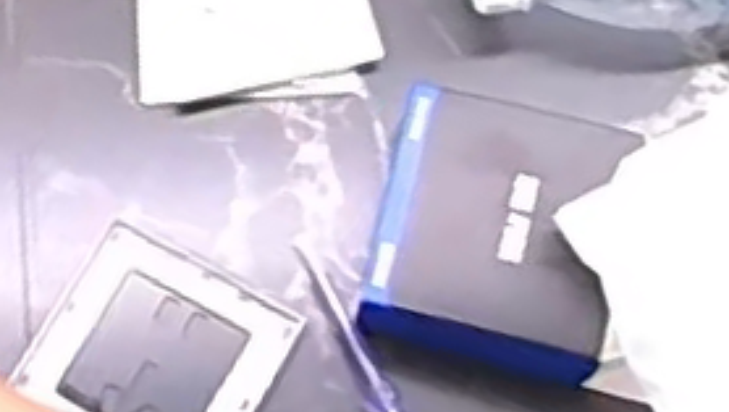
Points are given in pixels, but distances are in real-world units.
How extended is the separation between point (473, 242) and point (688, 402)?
0.097 metres

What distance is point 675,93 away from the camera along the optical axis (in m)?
0.619

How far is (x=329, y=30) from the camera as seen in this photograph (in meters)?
0.607

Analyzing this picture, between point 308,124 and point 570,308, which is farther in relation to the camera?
point 308,124

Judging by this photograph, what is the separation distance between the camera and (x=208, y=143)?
59.8cm

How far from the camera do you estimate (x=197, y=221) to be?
1.917 feet

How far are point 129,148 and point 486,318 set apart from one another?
156mm

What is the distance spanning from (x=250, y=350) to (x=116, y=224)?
72 millimetres

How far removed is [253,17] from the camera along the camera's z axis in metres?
0.607

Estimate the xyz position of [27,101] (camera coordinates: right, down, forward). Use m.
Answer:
(-0.136, -0.042, 0.601)

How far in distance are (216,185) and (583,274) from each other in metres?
0.148

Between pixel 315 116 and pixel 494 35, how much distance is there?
81 mm

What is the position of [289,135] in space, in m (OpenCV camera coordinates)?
(-0.030, -0.028, 0.603)

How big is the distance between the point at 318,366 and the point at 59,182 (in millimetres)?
126

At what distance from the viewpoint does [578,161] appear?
21.82 inches

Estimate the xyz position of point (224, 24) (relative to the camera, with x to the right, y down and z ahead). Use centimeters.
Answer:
(-5.7, -7.3, 60.6)

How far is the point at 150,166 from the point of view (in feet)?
1.932

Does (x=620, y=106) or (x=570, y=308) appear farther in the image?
(x=620, y=106)

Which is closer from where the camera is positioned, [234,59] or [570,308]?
[570,308]

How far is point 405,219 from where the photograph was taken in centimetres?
55.3

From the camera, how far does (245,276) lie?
578 mm
